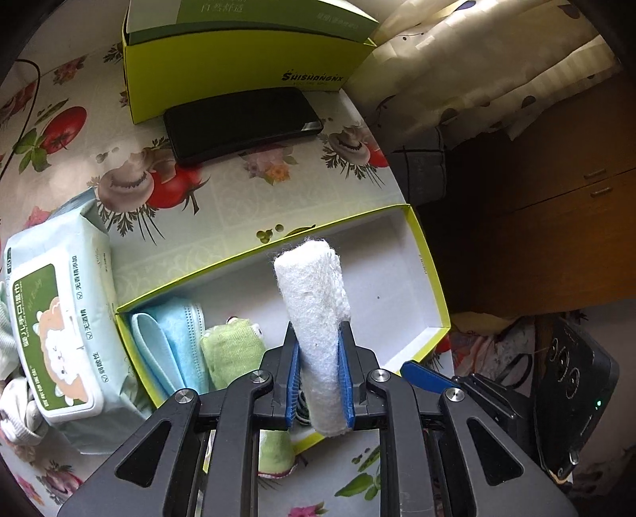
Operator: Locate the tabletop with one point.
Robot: (x=223, y=199)
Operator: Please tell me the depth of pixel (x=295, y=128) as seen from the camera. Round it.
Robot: approximately 23 cm
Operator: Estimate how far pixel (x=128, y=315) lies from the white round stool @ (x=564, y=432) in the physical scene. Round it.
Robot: white round stool not found
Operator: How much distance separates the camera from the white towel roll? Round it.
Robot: approximately 10 cm
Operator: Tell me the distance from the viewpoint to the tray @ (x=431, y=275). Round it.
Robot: approximately 25 cm
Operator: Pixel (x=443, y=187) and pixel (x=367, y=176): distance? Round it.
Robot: approximately 50 cm
